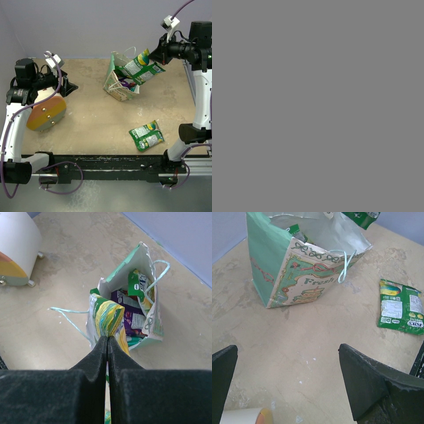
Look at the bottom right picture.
### Straight-line distance, gripper fingertips to the paper bag seen at [299, 279] in mm? Roughly is fine. Leave out the unit.
276

